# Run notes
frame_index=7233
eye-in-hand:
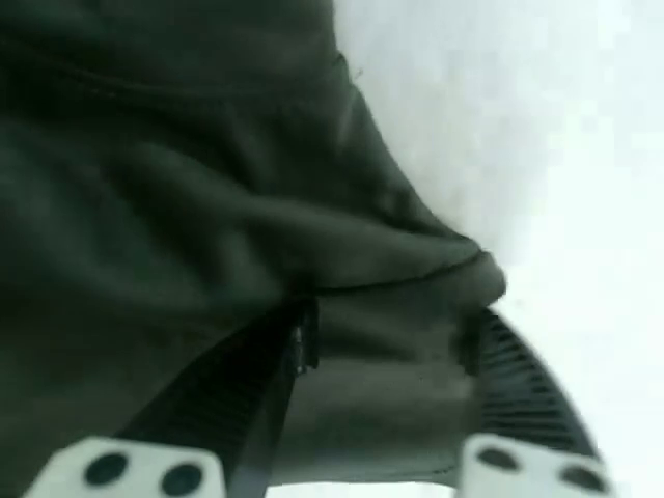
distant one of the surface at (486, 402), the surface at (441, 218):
the surface at (441, 218)
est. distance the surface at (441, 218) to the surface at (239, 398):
3.0 in
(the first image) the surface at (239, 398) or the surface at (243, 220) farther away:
the surface at (243, 220)
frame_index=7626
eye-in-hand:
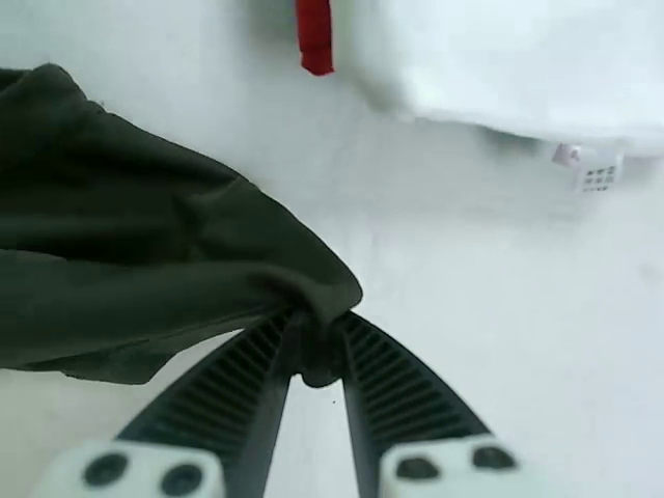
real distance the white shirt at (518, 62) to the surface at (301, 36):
2.4 in
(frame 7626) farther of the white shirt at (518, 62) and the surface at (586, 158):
the surface at (586, 158)
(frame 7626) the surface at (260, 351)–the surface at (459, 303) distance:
4.0 in
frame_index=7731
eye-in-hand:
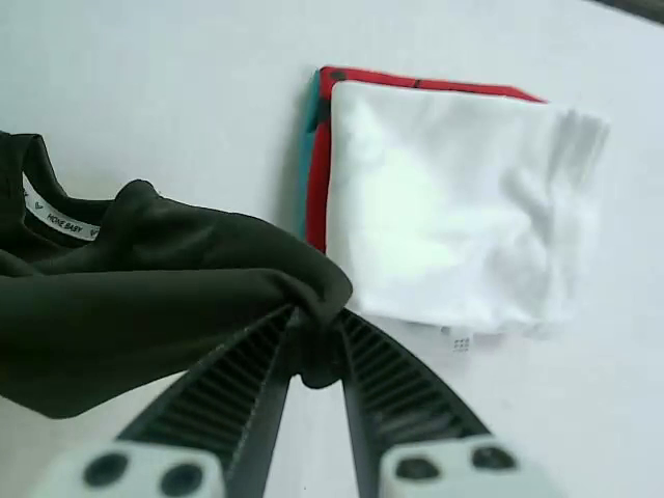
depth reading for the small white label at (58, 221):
9.2 in
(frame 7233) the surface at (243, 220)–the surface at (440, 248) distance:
2.2 in
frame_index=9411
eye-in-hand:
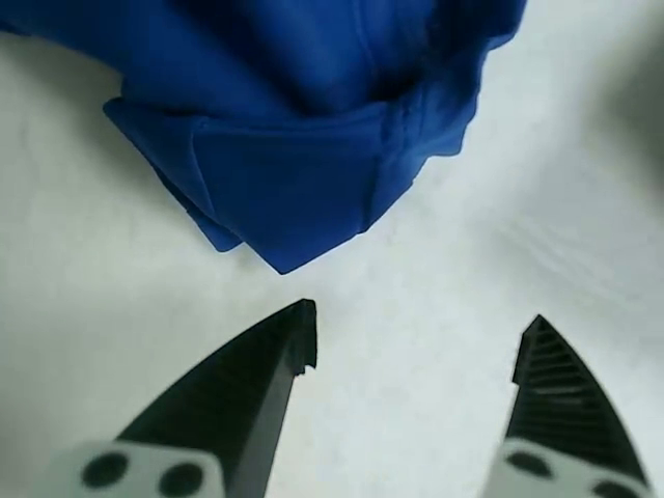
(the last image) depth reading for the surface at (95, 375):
6.6 in
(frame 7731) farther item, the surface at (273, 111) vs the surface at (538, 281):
the surface at (273, 111)
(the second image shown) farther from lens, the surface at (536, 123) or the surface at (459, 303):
the surface at (459, 303)
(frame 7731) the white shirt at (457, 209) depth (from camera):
10.1 in
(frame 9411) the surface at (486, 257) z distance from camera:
6.8 in
